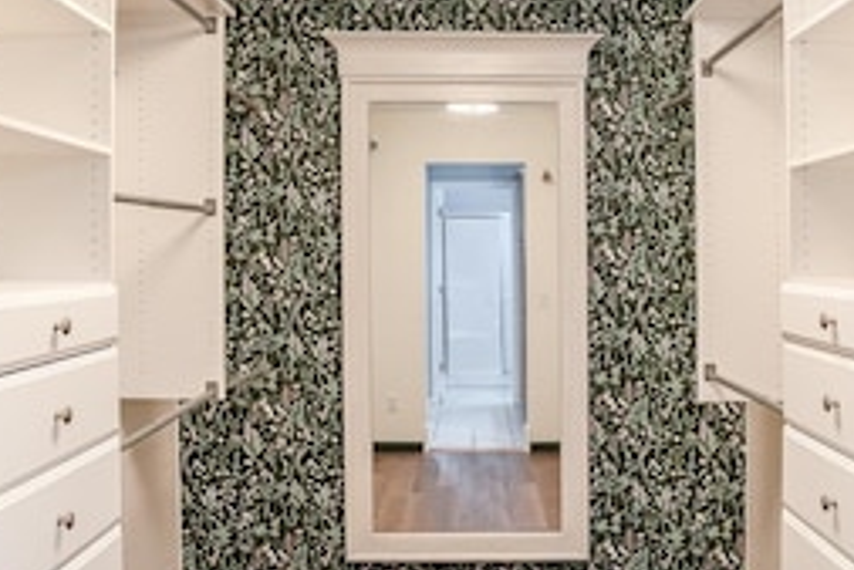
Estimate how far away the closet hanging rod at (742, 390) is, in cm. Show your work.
Edge pixels: (702, 366), (780, 412)
True size ≈ 27.2 cm
Apparent size = √((780 - 702)² + (412 - 366)²) = 91 px
Focal length ≈ 960 px
Distance from the camera = focal length · true size / apparent size = 960 · 27.2 / 91 = 286.9 cm
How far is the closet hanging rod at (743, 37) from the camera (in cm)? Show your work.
Edge pixels: (698, 74), (781, 3)
True size ≈ 32.4 cm
Apparent size = √((781 - 698)² + (74 - 3)²) = 109 px
Distance from the camera = focal length · true size / apparent size = 960 · 32.4 / 109 = 285.4 cm
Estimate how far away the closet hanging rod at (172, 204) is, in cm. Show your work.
Edge pixels: (114, 201), (219, 208)
True size ≈ 29.7 cm
Apparent size = √((219 - 114)² + (208 - 201)²) = 105 px
Distance from the camera = focal length · true size / apparent size = 960 · 29.7 / 105 = 271.5 cm
